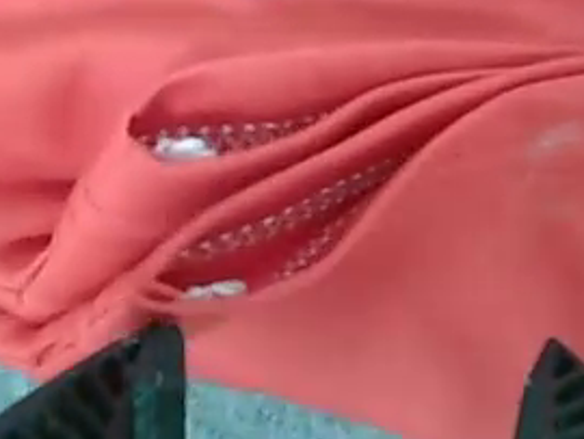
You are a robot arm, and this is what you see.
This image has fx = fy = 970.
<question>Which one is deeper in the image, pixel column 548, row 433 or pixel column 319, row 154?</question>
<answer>pixel column 319, row 154</answer>
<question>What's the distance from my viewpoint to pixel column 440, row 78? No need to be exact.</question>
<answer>around 0.14 m</answer>
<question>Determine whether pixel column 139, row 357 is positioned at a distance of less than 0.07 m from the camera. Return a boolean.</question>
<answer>false</answer>
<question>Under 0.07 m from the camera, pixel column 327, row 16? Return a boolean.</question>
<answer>false</answer>
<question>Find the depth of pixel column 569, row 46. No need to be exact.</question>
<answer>around 0.15 m</answer>
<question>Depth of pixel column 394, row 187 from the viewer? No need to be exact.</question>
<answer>around 0.15 m</answer>
